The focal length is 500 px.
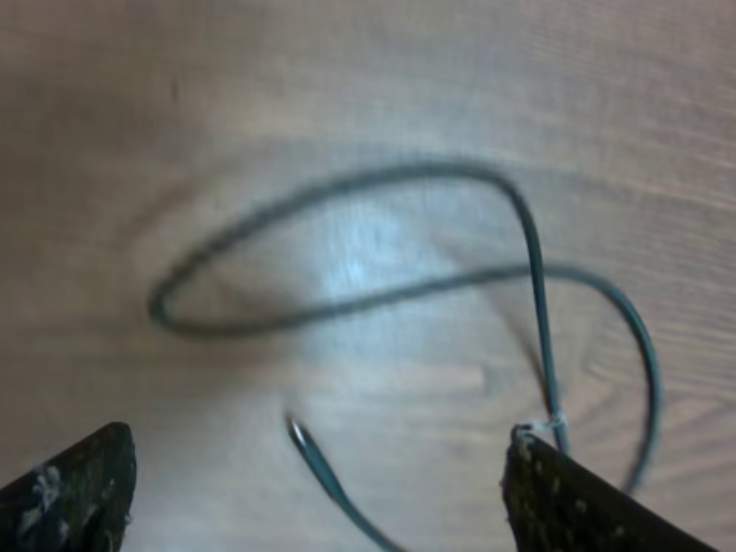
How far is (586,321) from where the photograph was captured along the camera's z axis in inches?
9.19

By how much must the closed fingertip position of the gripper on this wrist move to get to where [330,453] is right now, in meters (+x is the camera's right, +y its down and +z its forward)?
(-0.007, 0.040, 0.111)

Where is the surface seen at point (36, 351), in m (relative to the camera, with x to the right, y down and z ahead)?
(-0.121, 0.028, 0.171)

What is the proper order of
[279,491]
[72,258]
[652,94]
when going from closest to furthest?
[72,258] < [279,491] < [652,94]

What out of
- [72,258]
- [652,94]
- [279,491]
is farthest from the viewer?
[652,94]

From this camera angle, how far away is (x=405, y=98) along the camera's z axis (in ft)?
0.66

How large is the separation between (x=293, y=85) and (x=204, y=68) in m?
0.03

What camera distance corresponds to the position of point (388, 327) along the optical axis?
207 millimetres

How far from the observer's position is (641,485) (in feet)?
0.83

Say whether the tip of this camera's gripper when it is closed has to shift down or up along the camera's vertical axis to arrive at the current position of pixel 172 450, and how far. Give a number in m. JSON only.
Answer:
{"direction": "down", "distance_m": 0.034}

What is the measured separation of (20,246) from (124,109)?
6.1 centimetres

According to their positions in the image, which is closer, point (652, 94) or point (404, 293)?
point (404, 293)

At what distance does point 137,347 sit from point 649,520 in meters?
0.17

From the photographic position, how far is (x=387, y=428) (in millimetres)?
212

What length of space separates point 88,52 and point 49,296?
0.09 meters

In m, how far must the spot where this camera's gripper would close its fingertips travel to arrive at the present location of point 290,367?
0.11

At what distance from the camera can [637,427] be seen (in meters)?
0.25

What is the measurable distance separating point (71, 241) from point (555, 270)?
0.20m

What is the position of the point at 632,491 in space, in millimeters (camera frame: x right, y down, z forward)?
(128, 105, 251)

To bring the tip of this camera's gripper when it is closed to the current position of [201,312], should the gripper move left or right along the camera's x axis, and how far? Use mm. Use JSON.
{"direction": "left", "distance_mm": 55}

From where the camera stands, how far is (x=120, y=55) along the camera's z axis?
0.556ft

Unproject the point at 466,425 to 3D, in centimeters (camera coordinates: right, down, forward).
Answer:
(4.3, 6.6, 22.2)

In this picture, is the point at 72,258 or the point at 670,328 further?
the point at 670,328

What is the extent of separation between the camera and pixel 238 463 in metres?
0.20

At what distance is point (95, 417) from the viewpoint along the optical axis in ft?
0.59

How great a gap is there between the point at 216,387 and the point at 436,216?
0.11 metres

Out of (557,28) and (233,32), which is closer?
(233,32)
